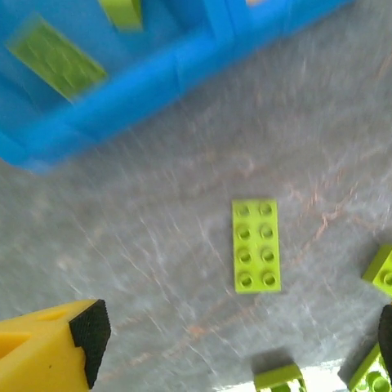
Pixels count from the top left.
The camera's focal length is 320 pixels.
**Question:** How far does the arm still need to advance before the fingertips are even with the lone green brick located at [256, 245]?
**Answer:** Something like 119 mm.

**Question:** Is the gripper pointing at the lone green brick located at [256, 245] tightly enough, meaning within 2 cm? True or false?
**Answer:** false

